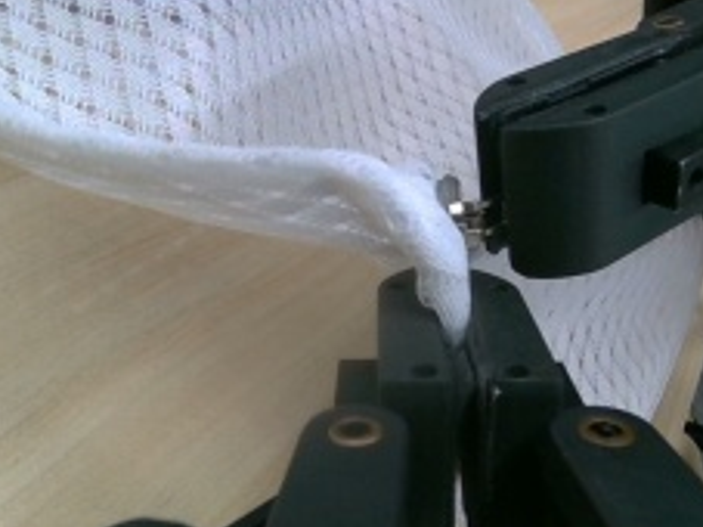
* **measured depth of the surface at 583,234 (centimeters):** 9
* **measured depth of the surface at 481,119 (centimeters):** 9
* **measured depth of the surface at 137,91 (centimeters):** 16
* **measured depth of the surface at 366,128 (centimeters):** 20
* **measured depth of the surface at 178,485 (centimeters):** 14
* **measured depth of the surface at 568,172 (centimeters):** 9
